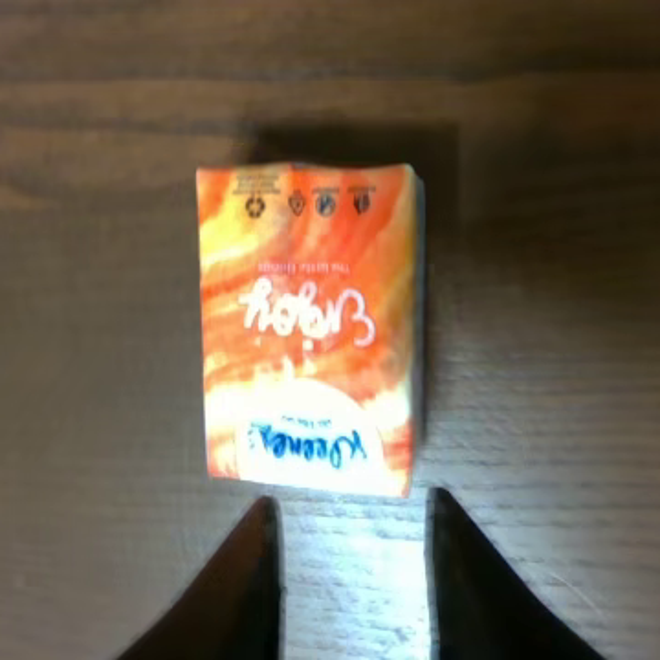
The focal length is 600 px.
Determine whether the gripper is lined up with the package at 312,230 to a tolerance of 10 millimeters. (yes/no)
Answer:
No.
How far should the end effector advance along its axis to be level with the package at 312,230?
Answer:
55 millimeters.
